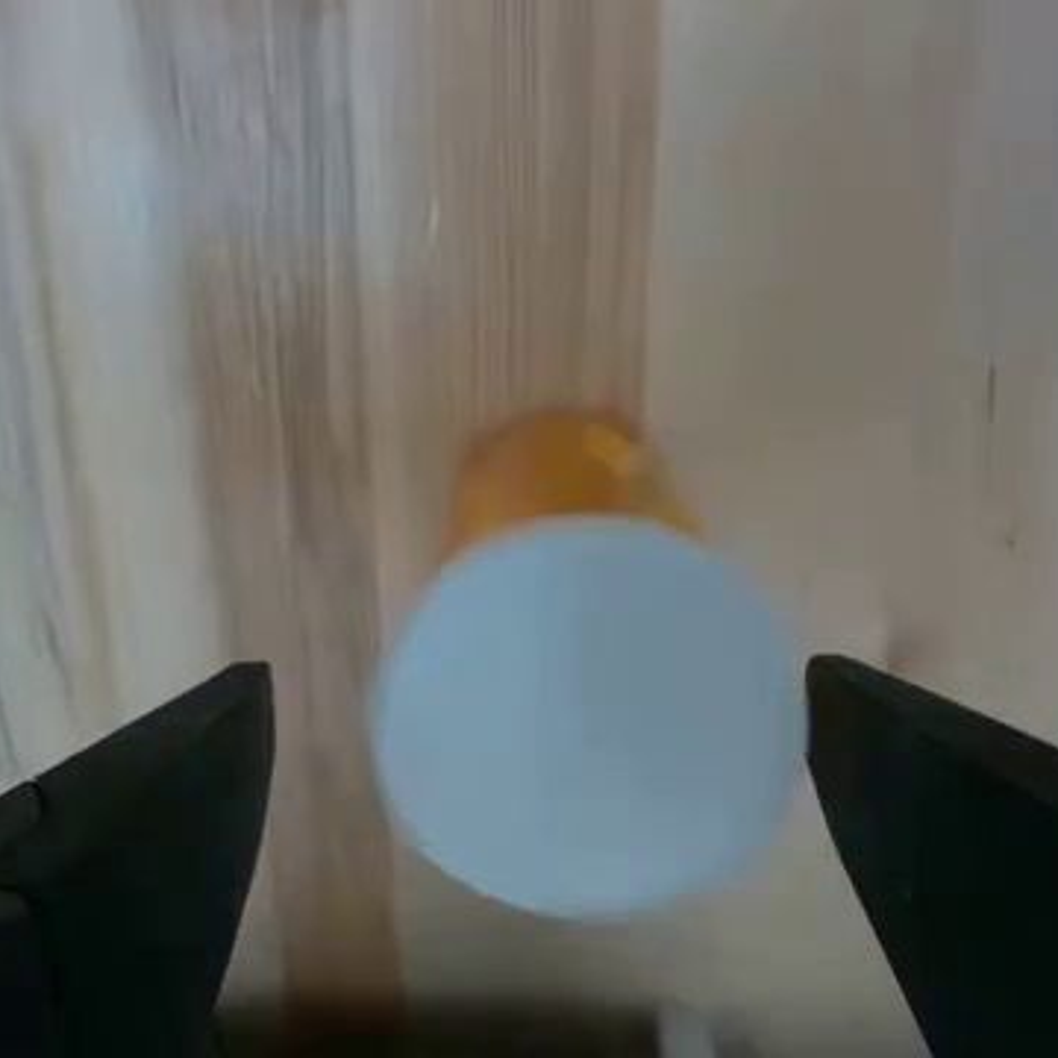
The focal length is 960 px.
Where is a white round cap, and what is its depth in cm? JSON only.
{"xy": [589, 730], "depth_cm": 9.4}
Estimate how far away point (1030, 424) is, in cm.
14.5
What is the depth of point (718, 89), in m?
0.131
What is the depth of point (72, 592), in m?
0.163
